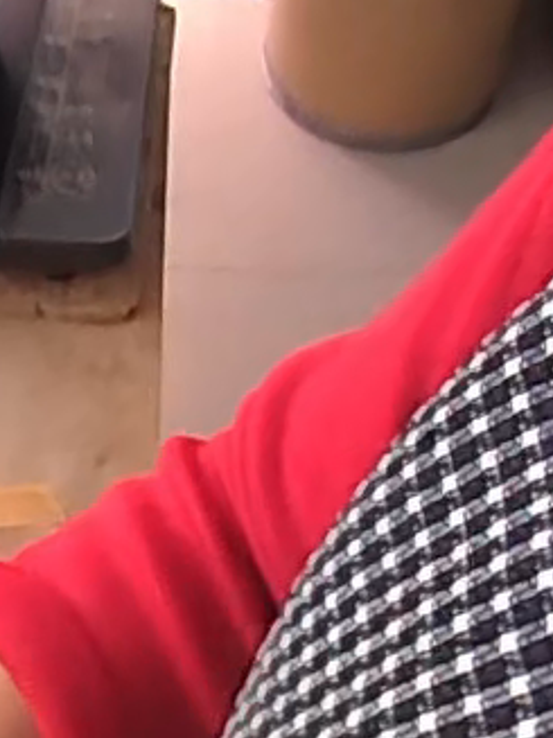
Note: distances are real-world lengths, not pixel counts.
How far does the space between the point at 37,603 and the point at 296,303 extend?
1.367 metres

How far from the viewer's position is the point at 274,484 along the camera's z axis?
397 millimetres

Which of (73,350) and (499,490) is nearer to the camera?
(499,490)

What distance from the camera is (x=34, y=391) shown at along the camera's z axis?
2.315 feet

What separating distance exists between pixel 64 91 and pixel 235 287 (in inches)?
39.77

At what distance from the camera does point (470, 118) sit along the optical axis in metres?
1.962

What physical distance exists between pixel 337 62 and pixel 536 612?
1.693m

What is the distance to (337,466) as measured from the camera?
361mm

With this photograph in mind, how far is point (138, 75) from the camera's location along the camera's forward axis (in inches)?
31.77

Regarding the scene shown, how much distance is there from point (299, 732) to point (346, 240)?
156.3 centimetres

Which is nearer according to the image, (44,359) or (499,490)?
(499,490)

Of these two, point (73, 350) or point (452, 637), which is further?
point (73, 350)

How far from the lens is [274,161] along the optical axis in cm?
192.5

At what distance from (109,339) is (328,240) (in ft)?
3.662

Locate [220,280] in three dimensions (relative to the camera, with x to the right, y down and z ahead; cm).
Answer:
(-7.4, -11.7, 176.9)

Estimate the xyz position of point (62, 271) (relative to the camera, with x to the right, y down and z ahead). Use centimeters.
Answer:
(-11.8, -5.3, 73.5)

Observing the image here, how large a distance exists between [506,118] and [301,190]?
33.1 cm

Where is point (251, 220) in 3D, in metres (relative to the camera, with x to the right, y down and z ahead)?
(-0.034, -0.206, 1.847)

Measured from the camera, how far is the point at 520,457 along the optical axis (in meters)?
0.253

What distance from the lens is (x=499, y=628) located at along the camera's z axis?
9.47 inches

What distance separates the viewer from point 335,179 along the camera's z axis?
6.262 feet
